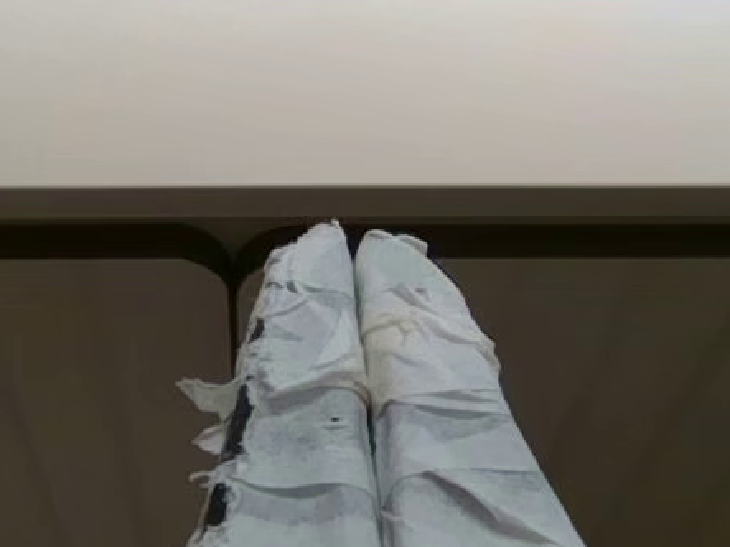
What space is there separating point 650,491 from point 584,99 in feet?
0.774

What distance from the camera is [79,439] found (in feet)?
1.510

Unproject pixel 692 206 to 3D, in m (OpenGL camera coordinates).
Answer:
(0.107, 0.021, -0.367)

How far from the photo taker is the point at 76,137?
1.151 ft

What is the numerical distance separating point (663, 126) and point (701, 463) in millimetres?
204

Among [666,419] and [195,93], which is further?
[666,419]

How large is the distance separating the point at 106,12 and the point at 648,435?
0.293 metres

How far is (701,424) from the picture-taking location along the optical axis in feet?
1.579

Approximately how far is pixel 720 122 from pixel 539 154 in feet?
0.216

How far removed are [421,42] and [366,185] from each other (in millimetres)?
73

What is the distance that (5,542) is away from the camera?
545 mm

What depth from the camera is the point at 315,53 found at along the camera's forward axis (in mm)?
385

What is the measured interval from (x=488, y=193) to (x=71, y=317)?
0.514 ft

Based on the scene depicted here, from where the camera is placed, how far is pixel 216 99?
1.204 feet

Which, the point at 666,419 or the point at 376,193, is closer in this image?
the point at 376,193

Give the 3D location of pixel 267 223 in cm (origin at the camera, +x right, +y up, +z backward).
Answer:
(-3.3, 1.6, -36.0)

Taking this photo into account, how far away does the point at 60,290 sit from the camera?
0.375 meters

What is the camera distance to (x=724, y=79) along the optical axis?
393 millimetres

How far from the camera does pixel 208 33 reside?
0.388 m

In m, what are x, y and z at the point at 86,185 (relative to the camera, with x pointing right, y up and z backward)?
(-0.089, 0.028, -0.339)
